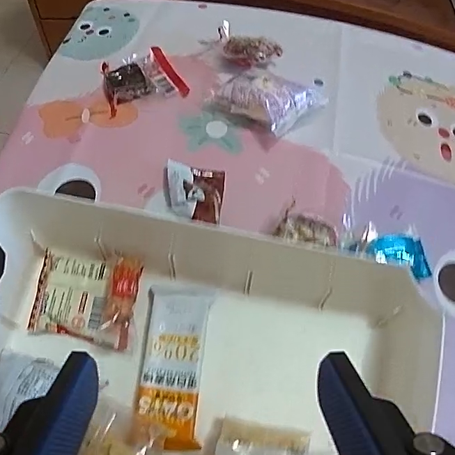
<question>Quick check: the thing at pixel (x=172, y=361) wider than 3 inches?</question>
<answer>no</answer>
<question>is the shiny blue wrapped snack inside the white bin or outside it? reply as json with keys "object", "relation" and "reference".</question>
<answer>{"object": "shiny blue wrapped snack", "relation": "outside", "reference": "white bin"}</answer>
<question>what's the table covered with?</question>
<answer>a colorful tablecloth with cartoon animal faces</answer>
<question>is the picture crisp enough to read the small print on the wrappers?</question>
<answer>no, it's a bit soft and grainy, so the small print is a blur.</answer>
